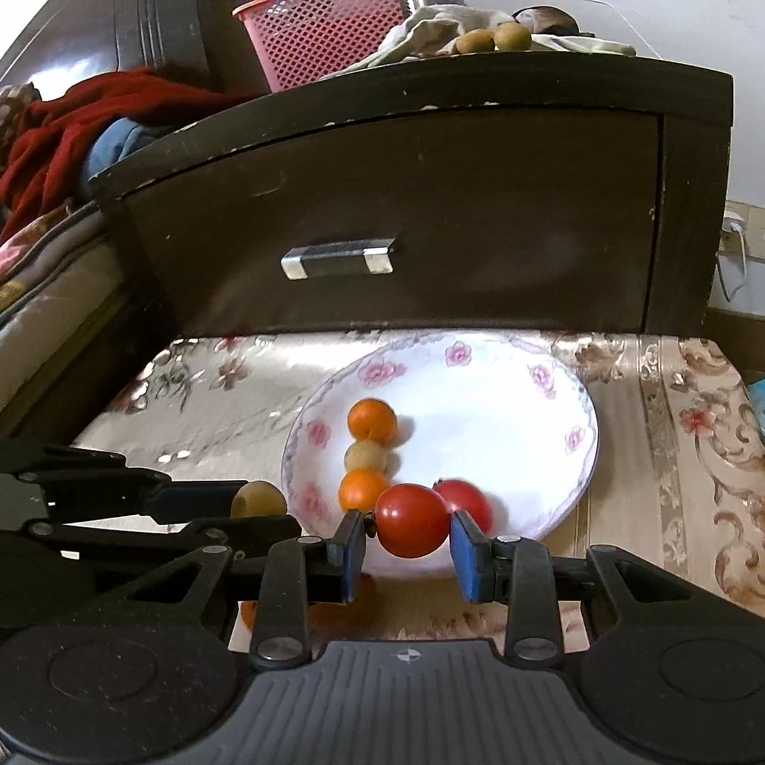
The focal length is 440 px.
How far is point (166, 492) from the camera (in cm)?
16.4
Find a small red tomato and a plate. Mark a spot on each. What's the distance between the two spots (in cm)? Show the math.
Small red tomato: at (413, 521), depth ~ 13.9 cm
Plate: at (492, 412), depth ~ 28.0 cm
Difference in the image plane ~ 6.3 cm
Depth difference = 28.0 - 13.9 = 14.1 cm
Straight-line distance = sqrt(difference in the image plane**2 + depth difference**2) = sqrt(6.3**2 + 14.1**2) = 15.4 cm
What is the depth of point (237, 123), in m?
0.250
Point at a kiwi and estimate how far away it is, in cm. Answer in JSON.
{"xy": [256, 498], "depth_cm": 17.5}
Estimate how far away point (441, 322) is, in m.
0.339
